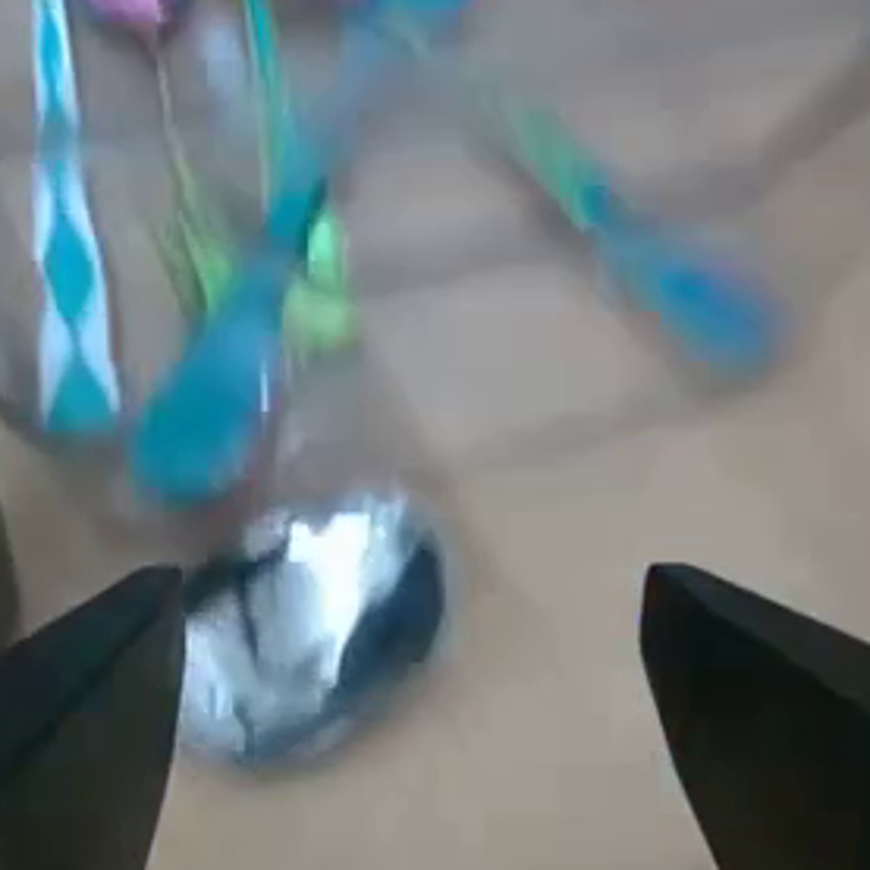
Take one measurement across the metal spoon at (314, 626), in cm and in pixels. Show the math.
Real size ≈ 4.4 cm
Endpoints: (314, 510), (314, 758)
Apparent size = 758 - 510 = 248 px
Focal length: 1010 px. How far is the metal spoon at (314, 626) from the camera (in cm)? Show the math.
Depth = focal length × real size / apparent size = 1010 × 4.4 / 248 = 17.9 cm
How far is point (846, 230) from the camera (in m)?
0.221
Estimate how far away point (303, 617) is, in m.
0.173
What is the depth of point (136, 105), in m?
0.240
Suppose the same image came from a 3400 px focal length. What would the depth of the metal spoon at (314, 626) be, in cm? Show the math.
Depth = focal length × real size / apparent size = 3400 × 4.4 / 248 = 60.3 cm
